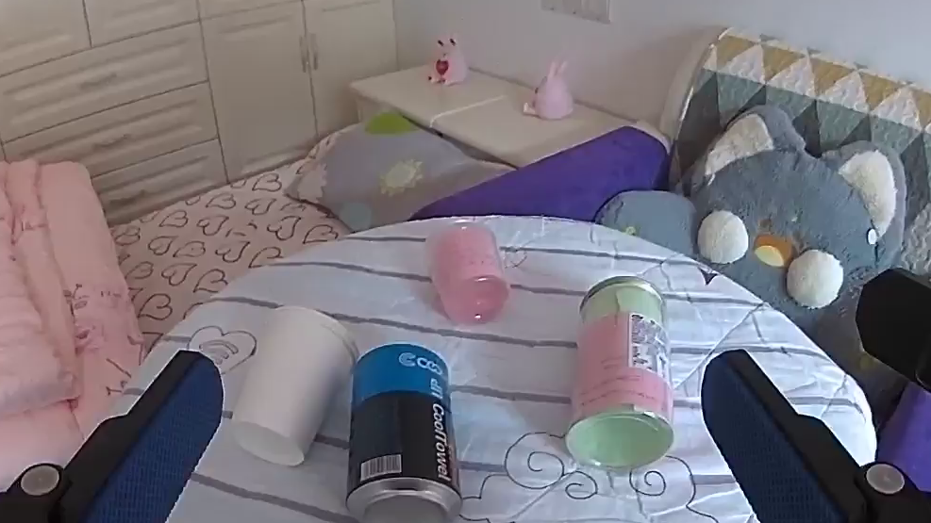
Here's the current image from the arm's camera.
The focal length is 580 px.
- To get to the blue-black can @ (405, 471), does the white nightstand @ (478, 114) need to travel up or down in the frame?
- Down.
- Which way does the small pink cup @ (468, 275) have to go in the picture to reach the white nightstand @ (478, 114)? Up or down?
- Up.
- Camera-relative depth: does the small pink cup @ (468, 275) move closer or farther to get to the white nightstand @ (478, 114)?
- Farther.
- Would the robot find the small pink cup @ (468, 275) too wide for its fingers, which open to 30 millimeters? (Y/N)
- Y.
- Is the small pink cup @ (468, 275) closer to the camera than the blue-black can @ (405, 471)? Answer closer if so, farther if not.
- Farther.
